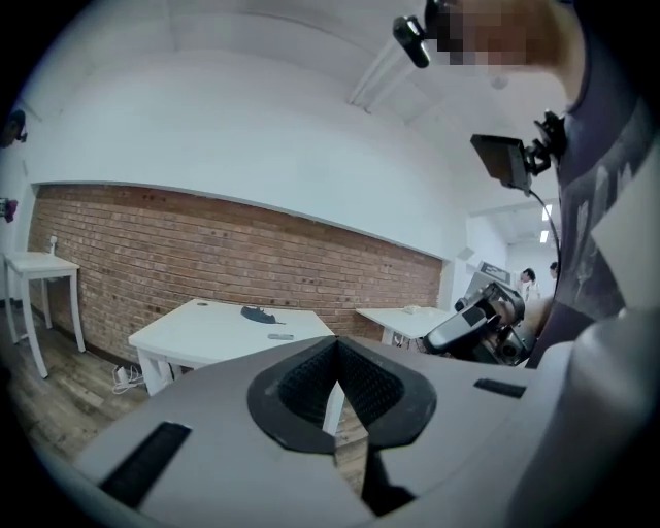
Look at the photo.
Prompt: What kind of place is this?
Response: It is an indoor room with white walls, a brick section and a wood-look floor.

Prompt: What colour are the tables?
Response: White

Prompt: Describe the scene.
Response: A wide fisheye view shows a room with white tables in front of a brick lower wall. A dark item and a small slim object lie on the nearest table. A person wearing mounted equipment stands close by on the right, with other people in the background.

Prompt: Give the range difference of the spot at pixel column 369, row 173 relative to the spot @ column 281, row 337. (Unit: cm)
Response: About 65.1 centimetres further away.

